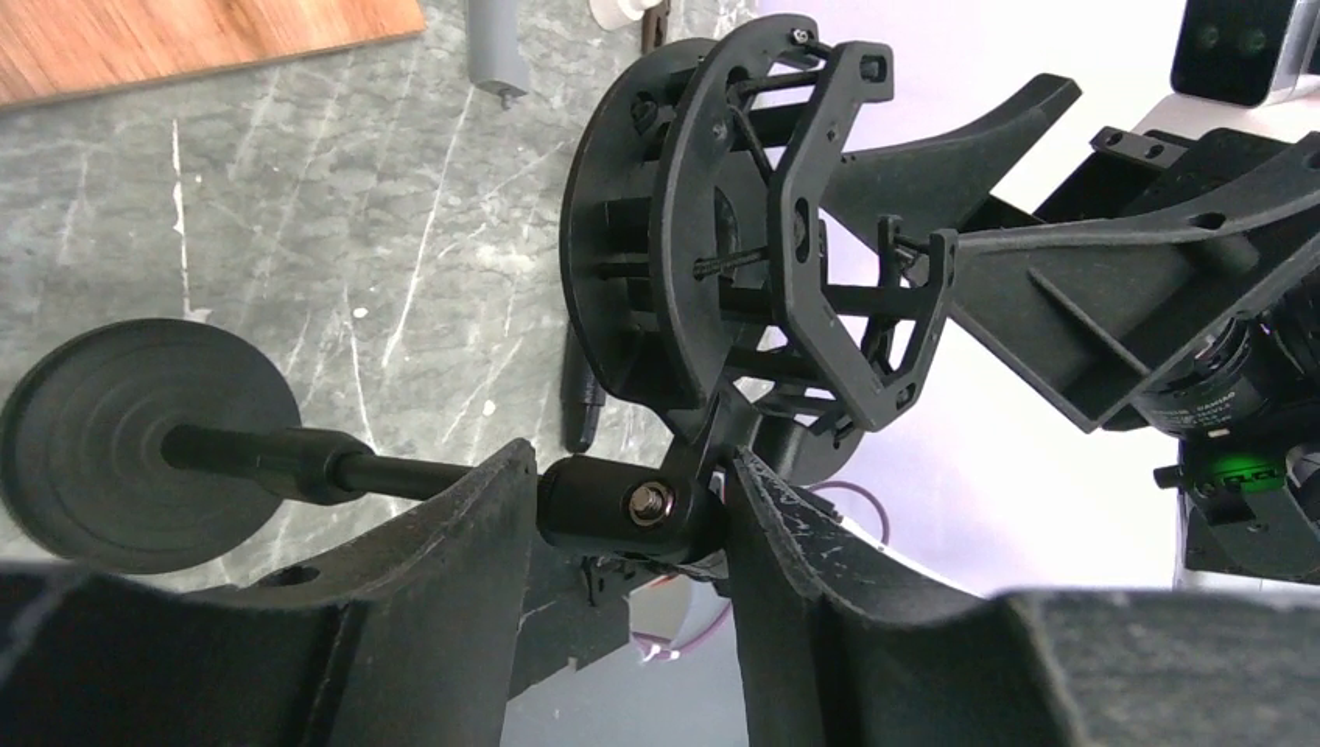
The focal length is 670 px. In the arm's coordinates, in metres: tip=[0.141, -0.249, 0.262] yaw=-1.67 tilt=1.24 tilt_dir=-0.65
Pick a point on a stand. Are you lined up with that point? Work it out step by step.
Stand: pixel (389, 472)
Spot straight below the gripper: (349, 439)
Offset right in the picture: about 0.000 m
Offset up in the picture: about -0.009 m
Picture right, in the arm's axes = (cos(yaw), sin(yaw)) = (cos(-1.67), sin(-1.67)) = (-0.099, -0.995)
Picture up, in the arm's axes = (-sin(yaw), cos(yaw)) = (0.995, -0.099)
Move = offset right * picture right + offset up * picture up = 0.000 * (-0.099, -0.995) + (-0.009) * (0.995, -0.099) = (-0.009, 0.001) m
Goal = tip + move = (0.141, -0.249) + (-0.009, 0.001) = (0.132, -0.248) m
Length of the move = sqrt((-0.009)^2 + 0.001^2) = 0.009 m
Lined up (within 0.02 m)? 0.009 < 0.02, so yes
